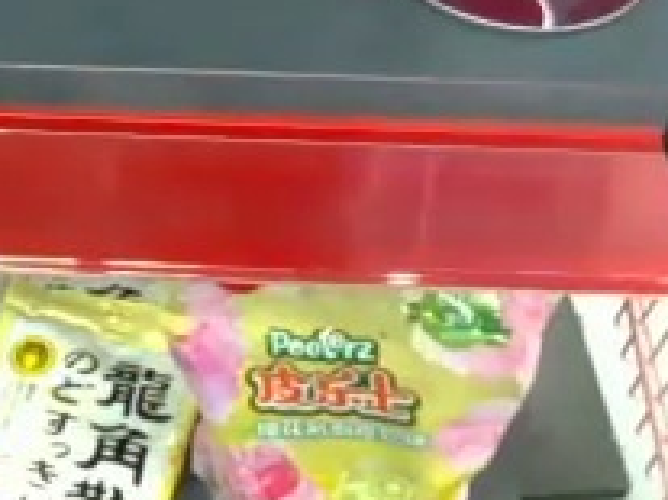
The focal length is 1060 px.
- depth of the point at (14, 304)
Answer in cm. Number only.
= 63
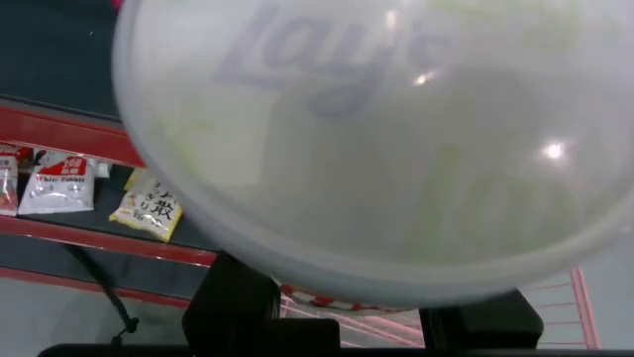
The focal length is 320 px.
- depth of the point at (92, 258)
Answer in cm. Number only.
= 102
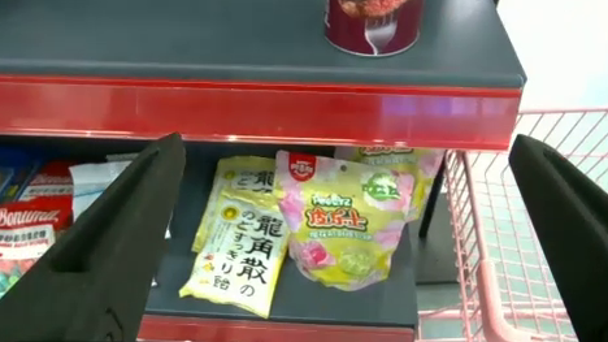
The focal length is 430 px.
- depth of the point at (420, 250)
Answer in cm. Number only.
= 116
